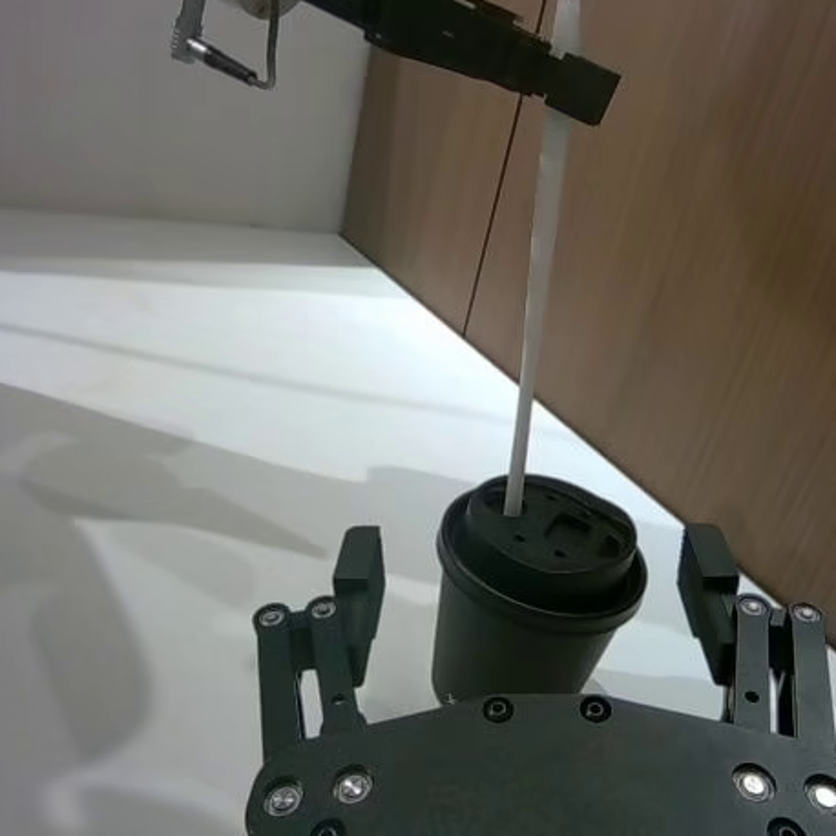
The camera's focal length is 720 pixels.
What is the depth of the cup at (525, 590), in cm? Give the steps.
True size ≈ 8.0 cm
Edges: (440, 587), (641, 595)
Apparent size = √((641 - 440)² + (595 - 587)²) = 201 px
Depth = focal length · true size / apparent size = 720 · 8.0 / 201 = 28.7 cm
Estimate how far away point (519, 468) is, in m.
0.29
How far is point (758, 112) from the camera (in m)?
0.47
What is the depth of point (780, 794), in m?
0.10
